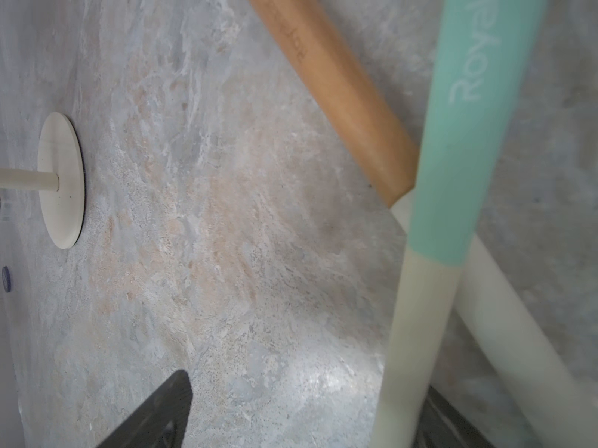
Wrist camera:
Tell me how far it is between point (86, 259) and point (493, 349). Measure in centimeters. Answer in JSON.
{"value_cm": 34.1}
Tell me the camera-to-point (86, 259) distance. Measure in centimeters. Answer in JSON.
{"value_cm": 26.2}
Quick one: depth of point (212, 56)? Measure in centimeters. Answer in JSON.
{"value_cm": 14.6}
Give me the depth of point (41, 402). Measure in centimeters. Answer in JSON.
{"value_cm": 40.6}
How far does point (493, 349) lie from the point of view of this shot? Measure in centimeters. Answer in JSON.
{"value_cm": 7.4}
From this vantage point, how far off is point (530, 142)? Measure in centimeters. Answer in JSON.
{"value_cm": 7.6}
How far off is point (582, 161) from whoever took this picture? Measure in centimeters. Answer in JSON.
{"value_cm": 7.1}
